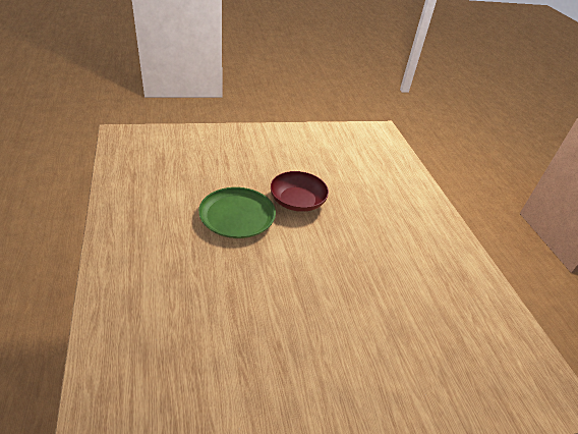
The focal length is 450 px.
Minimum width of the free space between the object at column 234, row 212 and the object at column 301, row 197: 0.9 cm
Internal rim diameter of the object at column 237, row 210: 17.0 cm
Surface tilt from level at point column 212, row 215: 2 deg
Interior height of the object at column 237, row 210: 1.4 cm
